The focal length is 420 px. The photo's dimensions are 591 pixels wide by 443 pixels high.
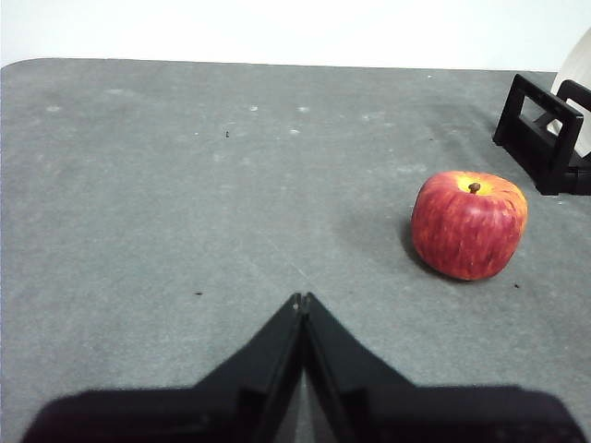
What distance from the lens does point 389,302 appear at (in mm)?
278

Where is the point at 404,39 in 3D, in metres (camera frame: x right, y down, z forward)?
(0.166, -0.298, 0.687)

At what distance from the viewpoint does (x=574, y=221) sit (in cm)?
36.4

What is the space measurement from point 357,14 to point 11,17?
0.529m

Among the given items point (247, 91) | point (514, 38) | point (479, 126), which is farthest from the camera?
point (514, 38)

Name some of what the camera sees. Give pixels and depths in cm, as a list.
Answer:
- plate rack (546, 135): 41.1 cm
- apple (469, 225): 26.1 cm

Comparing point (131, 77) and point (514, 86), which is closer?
point (514, 86)

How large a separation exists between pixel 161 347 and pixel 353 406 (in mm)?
204

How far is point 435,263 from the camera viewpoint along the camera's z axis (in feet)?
0.940

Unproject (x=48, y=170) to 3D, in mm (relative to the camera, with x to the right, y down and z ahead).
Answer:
(-234, -48, 388)

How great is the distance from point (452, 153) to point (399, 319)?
0.258 meters

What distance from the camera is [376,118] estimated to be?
1.735 ft

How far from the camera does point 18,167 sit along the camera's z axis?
391 mm

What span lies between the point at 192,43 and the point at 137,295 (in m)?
0.522

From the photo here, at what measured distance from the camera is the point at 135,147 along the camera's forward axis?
43.3cm

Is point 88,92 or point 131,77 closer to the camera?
point 88,92

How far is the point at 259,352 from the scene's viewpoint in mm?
92

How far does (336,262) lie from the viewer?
0.306 m
